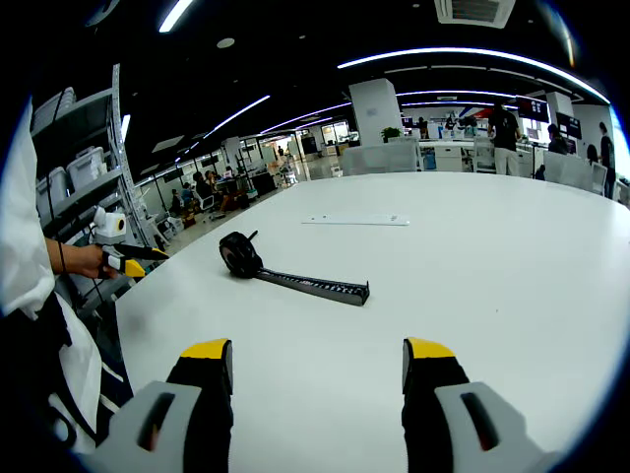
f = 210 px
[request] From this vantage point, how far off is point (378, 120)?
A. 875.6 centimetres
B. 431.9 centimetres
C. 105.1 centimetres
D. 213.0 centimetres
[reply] B.
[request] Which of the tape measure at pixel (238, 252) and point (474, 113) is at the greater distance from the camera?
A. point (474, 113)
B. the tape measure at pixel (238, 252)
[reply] A.
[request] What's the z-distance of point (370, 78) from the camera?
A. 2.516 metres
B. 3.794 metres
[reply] B.
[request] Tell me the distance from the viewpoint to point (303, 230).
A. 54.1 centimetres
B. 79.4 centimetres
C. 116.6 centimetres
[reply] A.
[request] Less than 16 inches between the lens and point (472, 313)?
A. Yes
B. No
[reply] A.
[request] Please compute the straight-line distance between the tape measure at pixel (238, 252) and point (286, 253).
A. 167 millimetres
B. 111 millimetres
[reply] B.
